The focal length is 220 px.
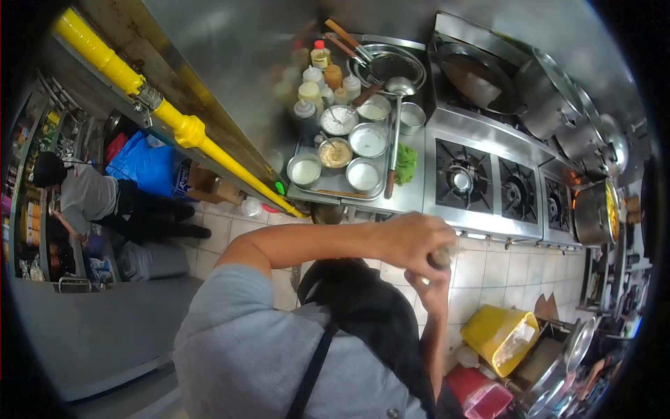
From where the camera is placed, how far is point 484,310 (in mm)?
1215

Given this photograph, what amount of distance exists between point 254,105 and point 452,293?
1697mm

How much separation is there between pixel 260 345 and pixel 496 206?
0.99 metres

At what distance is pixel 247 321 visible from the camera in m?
0.17

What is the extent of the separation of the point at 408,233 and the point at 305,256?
15.6 centimetres

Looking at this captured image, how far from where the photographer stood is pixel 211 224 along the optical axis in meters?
1.55

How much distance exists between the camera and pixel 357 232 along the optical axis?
0.32m

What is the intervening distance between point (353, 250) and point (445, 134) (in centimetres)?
76.6

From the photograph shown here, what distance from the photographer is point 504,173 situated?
2.506ft

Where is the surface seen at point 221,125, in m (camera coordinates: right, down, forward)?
(-0.223, -0.169, 0.372)

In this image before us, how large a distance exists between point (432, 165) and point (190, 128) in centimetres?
82.3

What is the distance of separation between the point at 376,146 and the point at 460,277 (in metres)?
1.26

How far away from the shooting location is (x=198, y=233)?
5.133 feet

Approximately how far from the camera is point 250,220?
157.2 centimetres

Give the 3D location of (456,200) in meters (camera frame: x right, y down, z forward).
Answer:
(0.506, -0.032, 0.758)

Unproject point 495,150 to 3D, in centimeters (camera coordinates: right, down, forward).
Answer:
(78.5, -27.6, 77.5)

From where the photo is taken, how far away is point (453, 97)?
0.69 metres

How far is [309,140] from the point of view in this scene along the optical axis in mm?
765
